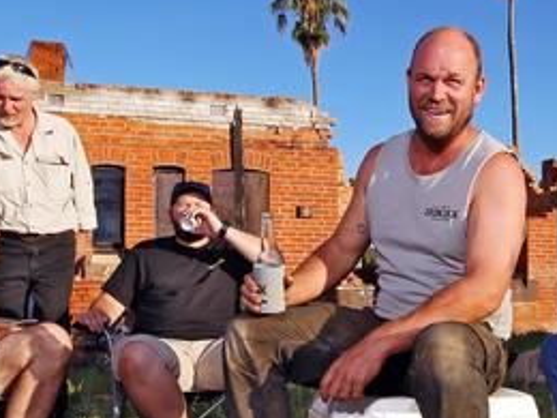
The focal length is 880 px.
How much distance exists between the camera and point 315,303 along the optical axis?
2.99m

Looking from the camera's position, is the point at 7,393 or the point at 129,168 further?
the point at 129,168

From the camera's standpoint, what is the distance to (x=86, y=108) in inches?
516

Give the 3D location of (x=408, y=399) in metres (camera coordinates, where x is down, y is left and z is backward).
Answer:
(0.54, -0.37, -2.47)

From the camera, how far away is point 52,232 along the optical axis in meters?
4.85

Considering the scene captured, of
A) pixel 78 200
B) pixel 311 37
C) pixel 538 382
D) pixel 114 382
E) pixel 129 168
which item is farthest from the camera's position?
pixel 311 37

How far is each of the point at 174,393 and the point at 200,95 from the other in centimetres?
1003

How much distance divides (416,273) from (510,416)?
549 mm

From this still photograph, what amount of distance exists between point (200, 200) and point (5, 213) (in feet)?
3.57

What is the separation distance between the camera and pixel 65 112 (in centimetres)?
1298

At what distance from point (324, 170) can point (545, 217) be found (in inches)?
173

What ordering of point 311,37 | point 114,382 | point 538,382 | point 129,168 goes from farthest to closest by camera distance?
point 311,37 > point 129,168 > point 538,382 > point 114,382

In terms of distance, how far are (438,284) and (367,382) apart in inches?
20.7

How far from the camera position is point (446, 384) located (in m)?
2.21

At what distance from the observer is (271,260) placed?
9.15 ft

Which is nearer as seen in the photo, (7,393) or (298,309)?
(298,309)

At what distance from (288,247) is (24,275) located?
28.8 feet

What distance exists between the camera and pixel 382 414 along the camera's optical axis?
244 centimetres

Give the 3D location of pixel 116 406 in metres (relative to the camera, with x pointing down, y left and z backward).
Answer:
(0.88, 0.70, -4.06)

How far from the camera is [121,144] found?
13200mm

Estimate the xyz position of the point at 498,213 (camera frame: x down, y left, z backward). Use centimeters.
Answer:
(1, -65, -253)

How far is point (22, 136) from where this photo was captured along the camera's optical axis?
194 inches

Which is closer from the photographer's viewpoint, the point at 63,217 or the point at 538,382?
the point at 63,217
